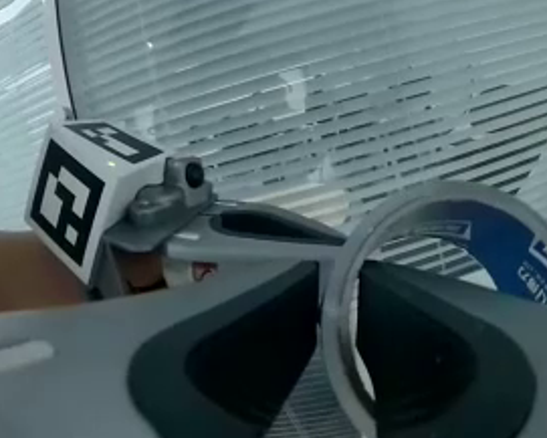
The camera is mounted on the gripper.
> How much distance separates the camera from the spot at pixel column 210, row 19? Measure in mm.
The depth at the spot at pixel column 210, row 19 is 405 mm.
> distance camera the spot at pixel column 370, row 57
Measure in mm.
The spot at pixel column 370, row 57 sits 381 mm from the camera.
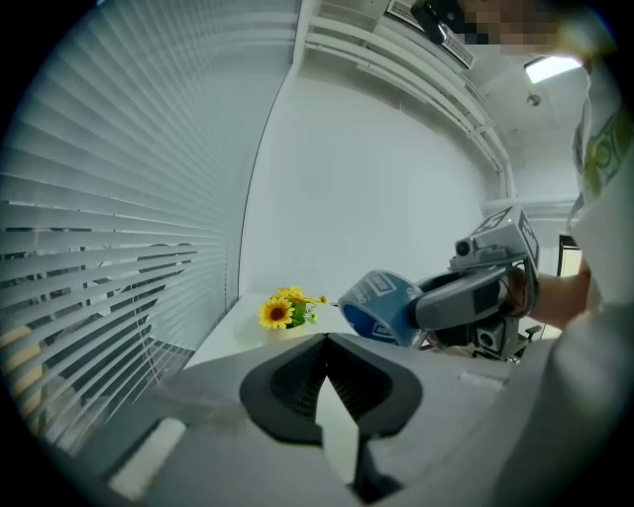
> How much distance separates the camera from the spot at pixel column 318, row 256? Measure in mm.
The depth at the spot at pixel column 318, row 256 is 773 mm.
> distance camera the spot at pixel column 347, row 134
Measure in mm.
The spot at pixel column 347, row 134 sits 741 mm from the camera.
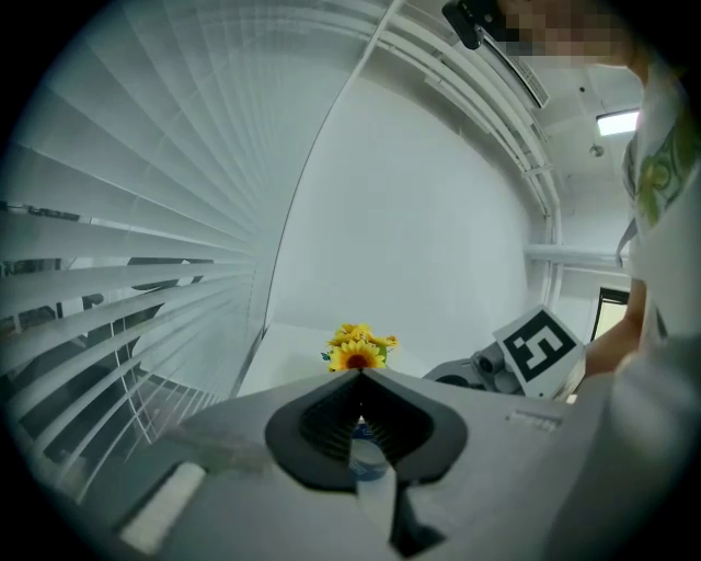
> How much distance separates the camera from the spot at pixel column 278, row 315? Measure in mm.
The depth at the spot at pixel column 278, row 315 is 610 mm.
> distance camera the spot at pixel column 326, row 139
Measure in mm.
The spot at pixel column 326, row 139 sits 569 mm from the camera.
